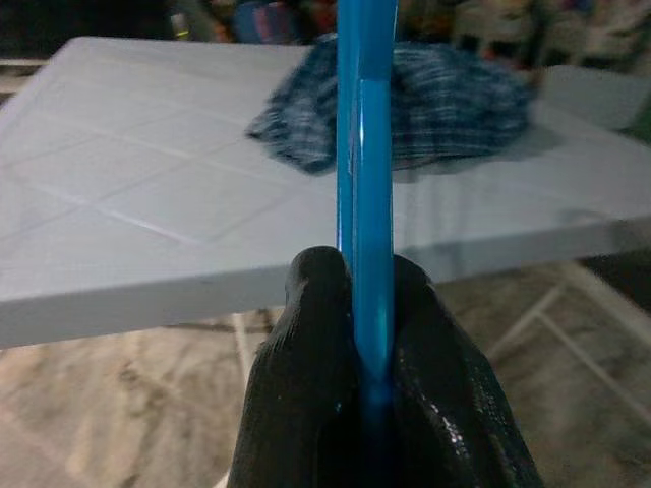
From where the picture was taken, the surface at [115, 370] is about 1006 mm away.
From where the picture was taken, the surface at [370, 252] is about 69 mm away.
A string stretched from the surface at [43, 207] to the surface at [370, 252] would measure 313 mm.
